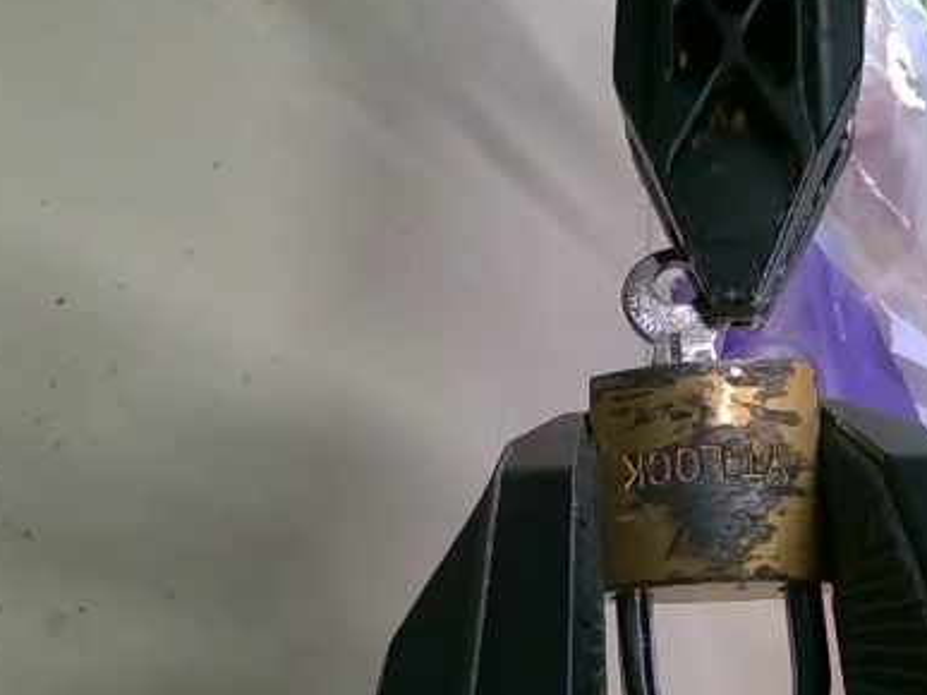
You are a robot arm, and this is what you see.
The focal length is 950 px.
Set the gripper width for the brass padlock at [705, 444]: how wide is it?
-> 2.1 centimeters
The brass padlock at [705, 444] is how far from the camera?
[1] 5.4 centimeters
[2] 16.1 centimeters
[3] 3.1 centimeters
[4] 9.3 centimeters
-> 4
